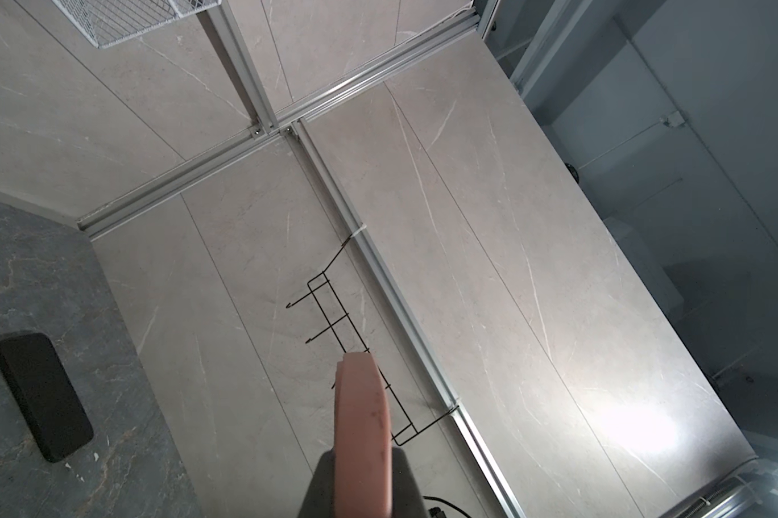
Question: How far is the black phone at pixel (29, 362) from where the picture was taken?
Answer: About 468 mm

Question: The black phone at pixel (29, 362) length?
Answer: About 150 mm

